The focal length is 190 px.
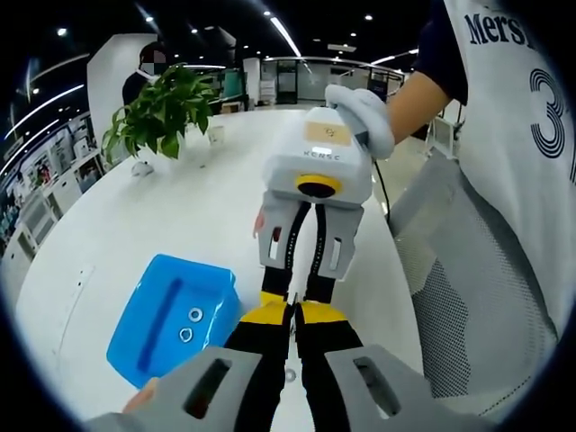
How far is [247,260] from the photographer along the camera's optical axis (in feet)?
0.891

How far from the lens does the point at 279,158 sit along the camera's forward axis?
104 millimetres

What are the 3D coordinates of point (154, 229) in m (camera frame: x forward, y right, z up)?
(0.317, -0.281, -0.027)

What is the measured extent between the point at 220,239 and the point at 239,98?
1.669m

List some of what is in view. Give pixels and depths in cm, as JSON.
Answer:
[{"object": "green plant", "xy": [163, 108], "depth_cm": 33.2}]

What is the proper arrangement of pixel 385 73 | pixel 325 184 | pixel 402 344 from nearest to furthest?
pixel 325 184
pixel 402 344
pixel 385 73

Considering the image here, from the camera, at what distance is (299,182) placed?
111mm

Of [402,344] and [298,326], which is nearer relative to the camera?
[298,326]

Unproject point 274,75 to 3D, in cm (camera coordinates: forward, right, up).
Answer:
(511.0, -57.4, 477.9)

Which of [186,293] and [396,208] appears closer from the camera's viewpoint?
[186,293]

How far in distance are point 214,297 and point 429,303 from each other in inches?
12.44

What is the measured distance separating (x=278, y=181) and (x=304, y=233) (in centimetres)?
20.5

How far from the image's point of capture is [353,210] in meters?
0.154

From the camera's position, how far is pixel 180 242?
0.295 meters

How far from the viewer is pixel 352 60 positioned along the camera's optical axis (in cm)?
440.3

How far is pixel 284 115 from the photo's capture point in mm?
1223

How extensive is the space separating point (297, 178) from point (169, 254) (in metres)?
0.279

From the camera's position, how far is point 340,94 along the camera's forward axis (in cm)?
10.7
